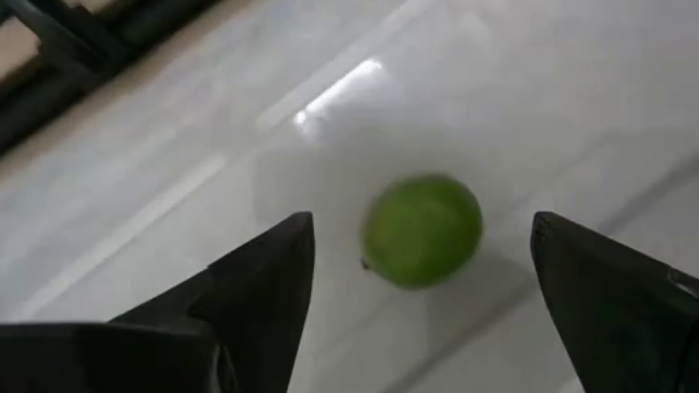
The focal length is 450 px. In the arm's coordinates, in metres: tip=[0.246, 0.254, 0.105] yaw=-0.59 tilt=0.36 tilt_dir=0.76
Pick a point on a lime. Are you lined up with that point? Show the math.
Lime: pixel (421, 232)
Where the gripper would land: (393, 203)
Offset right in the picture ~ 0.010 m
Offset up in the picture ~ -0.011 m
Picture right, in the arm's axes = (cos(yaw), sin(yaw)) = (cos(-0.59), sin(-0.59)) = (0.831, -0.556)
Picture up, in the arm's axes = (-sin(yaw), cos(yaw)) = (0.556, 0.831)
Move = offset right * picture right + offset up * picture up = 0.010 * (0.831, -0.556) + (-0.011) * (0.556, 0.831) = (0.002, -0.015) m
Goal = tip + move = (0.246, 0.254) + (0.002, -0.015) = (0.248, 0.239) m
Length of the move = sqrt(0.002**2 + (-0.015)**2) = 0.015 m
Lined up (within 0.02 m)? 0.015 < 0.02, so yes
